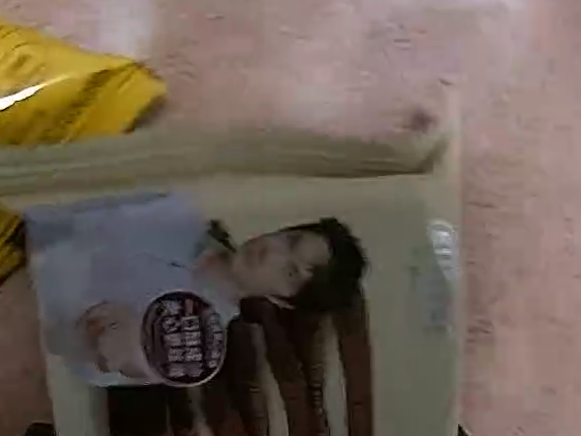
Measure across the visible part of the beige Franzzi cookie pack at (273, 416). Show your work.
Physical size ≈ 6.1 cm
Edges: (54, 420), (455, 414)
Size in the image = sqrt((455 - 54)^2 + (420 - 414)^2) = 401 px
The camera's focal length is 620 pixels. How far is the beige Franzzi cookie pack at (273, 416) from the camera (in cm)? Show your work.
Distance = focal length * physical size / size in the image = 620 * 6.1 / 401 = 9.4 cm
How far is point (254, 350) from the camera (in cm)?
8.8
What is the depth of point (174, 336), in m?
0.09
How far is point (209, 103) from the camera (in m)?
0.12
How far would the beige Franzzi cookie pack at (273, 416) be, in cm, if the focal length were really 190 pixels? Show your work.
Distance = focal length * physical size / size in the image = 190 * 6.1 / 401 = 2.9 cm
